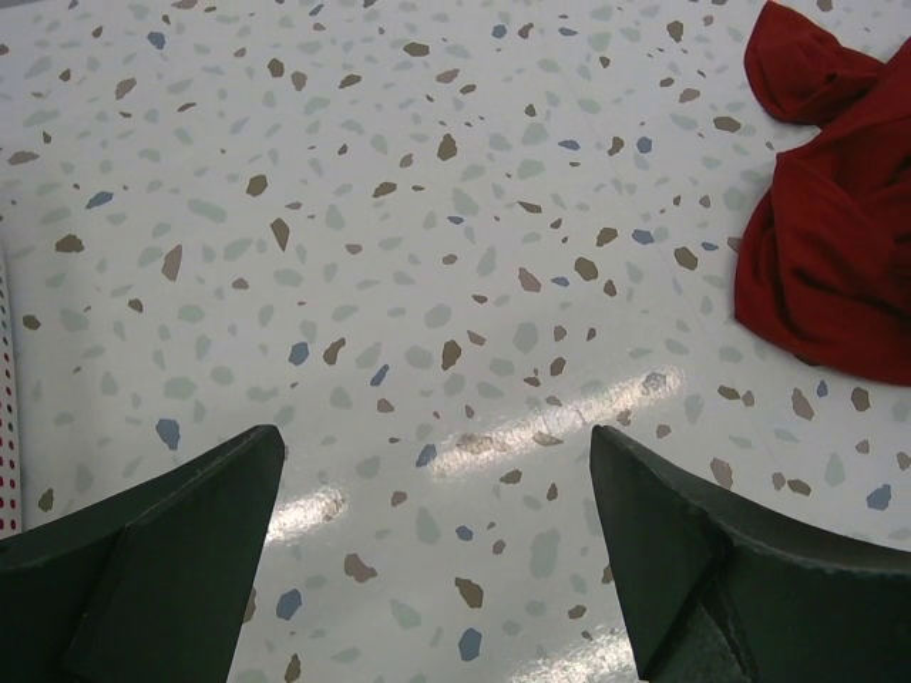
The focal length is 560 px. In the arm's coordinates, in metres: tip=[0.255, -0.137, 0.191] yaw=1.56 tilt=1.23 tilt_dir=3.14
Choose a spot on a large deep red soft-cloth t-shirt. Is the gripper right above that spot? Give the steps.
Large deep red soft-cloth t-shirt: pixel (823, 263)
Going straight down, the gripper lands at: (446, 510)
Error right in the picture ≈ 0.231 m
Error up in the picture ≈ 0.144 m
Picture right, in the arm's axes = (cos(yaw), sin(yaw)) = (cos(1.56), sin(1.56)) = (0.011, 1.000)
Picture up, in the arm's axes = (-sin(yaw), cos(yaw)) = (-1.000, 0.011)
Move = error right × picture right + error up × picture up = 0.231 × (0.011, 1.000) + 0.144 × (-1.000, 0.011) = (-0.141, 0.233) m
Target = tip + move = (0.255, -0.137) + (-0.141, 0.233) = (0.114, 0.096) m
Length of the move = √((-0.141)² + 0.233²) = 0.272 m
Lined up (within 0.02 m)? 0.272 ≥ 0.02, so no
